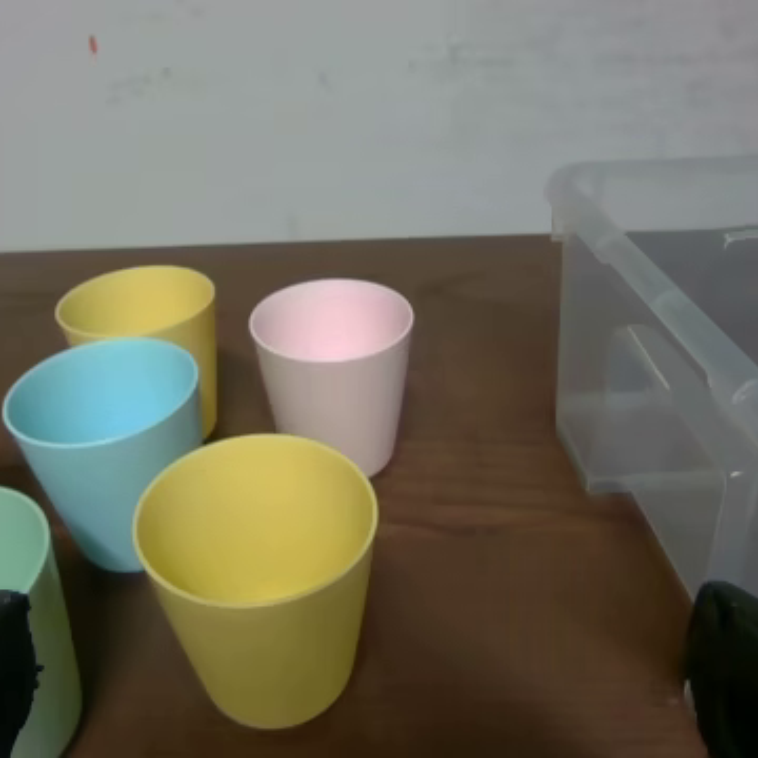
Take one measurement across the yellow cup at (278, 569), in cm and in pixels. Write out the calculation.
True size ≈ 9.9 cm
Edge pixels: (216, 445), (340, 694)
Size in the image = √((340 − 216)² + (694 − 445)²) = 278 px
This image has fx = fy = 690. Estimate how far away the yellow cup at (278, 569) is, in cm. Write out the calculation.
Depth = focal length × true size ÷ size in the image = 690 × 9.9 ÷ 278 = 24.6 cm
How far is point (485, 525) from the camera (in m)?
0.319
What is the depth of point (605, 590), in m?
0.287
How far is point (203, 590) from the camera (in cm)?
25.0
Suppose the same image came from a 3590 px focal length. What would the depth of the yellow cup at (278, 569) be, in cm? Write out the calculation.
Depth = focal length × true size ÷ size in the image = 3590 × 9.9 ÷ 278 = 127.8 cm
